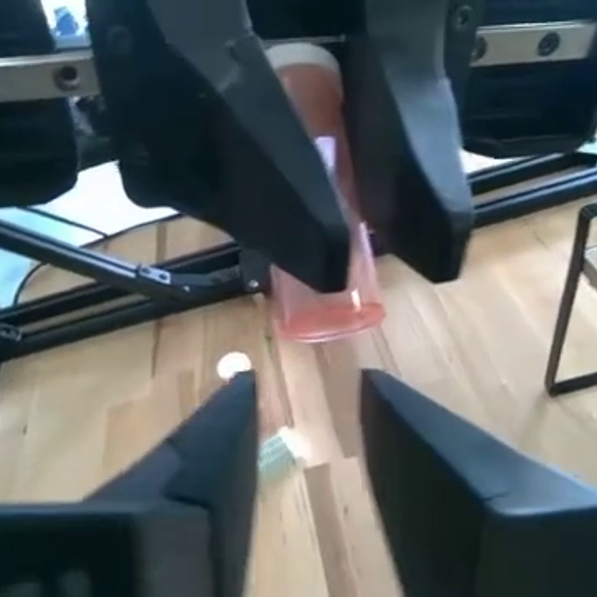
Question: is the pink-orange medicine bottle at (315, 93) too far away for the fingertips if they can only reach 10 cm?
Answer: no

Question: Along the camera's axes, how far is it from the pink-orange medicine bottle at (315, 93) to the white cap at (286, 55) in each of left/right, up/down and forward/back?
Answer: left by 0.7 cm, up by 0.8 cm, back by 0.2 cm

